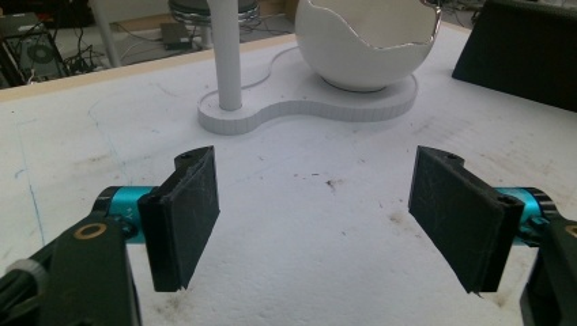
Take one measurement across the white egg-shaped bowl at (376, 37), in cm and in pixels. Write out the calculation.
Real size ≈ 11.9 cm
Edges: (298, 45), (432, 45)
Size in pixels = 432 - 298 = 134 px
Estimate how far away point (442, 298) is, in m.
0.160
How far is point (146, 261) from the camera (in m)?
0.165
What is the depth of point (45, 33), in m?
1.194
